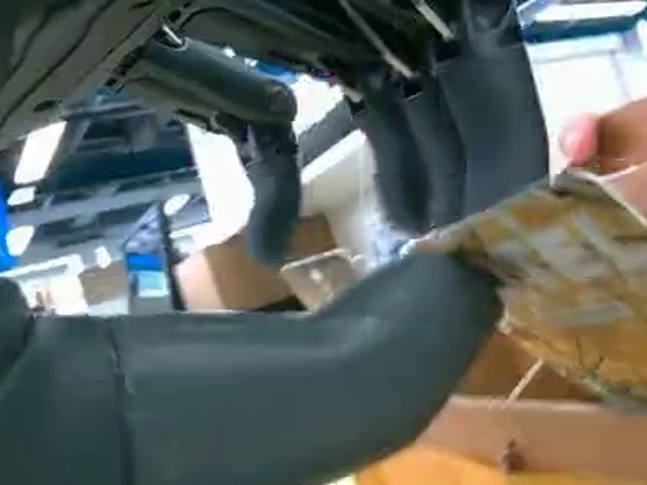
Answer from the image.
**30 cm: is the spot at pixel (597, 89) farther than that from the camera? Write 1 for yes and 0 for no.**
1

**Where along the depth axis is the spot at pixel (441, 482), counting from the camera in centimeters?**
18.7 cm

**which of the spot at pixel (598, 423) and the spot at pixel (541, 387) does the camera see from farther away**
the spot at pixel (541, 387)

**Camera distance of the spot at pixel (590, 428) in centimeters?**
12.4 cm

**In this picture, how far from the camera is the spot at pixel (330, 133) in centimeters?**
77.9 cm

